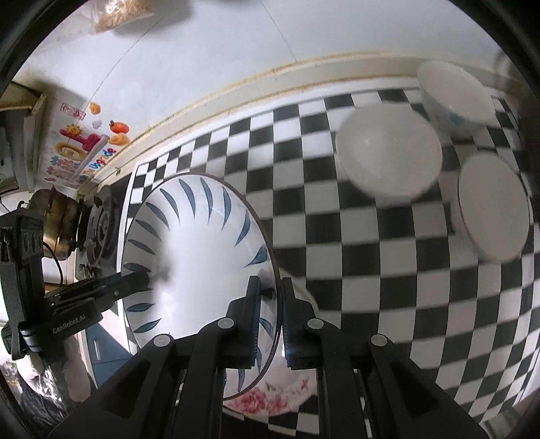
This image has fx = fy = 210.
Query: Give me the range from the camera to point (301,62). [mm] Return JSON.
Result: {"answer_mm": 240}
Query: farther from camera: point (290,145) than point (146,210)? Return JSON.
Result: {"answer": true}
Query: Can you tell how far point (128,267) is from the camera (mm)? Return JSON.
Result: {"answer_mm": 169}
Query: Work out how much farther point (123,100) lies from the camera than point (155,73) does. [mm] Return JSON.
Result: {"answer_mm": 43}
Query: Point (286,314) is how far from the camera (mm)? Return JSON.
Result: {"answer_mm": 86}
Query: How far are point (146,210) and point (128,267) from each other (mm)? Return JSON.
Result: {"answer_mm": 65}
